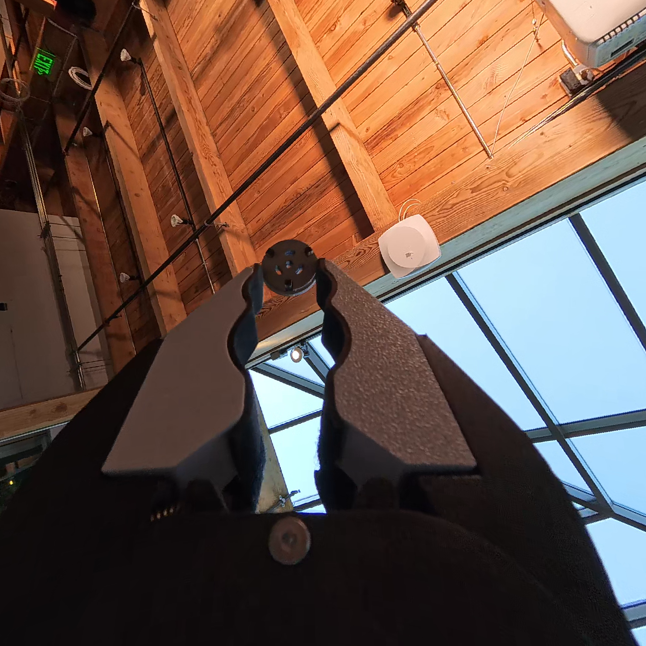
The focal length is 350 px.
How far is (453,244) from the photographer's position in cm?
168.3

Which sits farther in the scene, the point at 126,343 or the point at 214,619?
the point at 126,343

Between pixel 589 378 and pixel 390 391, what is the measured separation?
143.97 inches

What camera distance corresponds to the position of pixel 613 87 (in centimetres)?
122.2

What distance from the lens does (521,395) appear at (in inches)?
129.88

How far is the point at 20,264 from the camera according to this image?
4.214m

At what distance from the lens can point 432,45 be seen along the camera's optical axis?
2.029 meters

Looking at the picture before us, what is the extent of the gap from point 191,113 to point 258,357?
7.748 ft

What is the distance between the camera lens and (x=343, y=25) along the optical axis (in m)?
2.314

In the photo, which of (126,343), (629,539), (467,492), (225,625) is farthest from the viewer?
(126,343)

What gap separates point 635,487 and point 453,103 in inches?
140.64

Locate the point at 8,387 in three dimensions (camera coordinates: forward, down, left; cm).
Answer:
(376.1, 71.7, 358.8)

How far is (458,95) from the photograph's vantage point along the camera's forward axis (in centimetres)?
199.1

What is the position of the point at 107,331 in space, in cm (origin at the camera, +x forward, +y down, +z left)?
(421.5, 9.5, 272.5)

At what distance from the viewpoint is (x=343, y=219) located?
2.501 m

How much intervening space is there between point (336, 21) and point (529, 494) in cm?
314.0

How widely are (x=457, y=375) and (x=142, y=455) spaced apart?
7.0 centimetres

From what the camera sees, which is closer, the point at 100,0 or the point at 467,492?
the point at 467,492

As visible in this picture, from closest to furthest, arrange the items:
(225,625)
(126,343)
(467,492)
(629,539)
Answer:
(225,625)
(467,492)
(629,539)
(126,343)

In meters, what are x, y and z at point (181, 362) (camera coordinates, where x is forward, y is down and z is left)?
(0.085, 0.009, 0.035)

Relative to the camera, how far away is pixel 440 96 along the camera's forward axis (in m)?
2.043

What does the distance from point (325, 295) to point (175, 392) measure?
5.9 centimetres
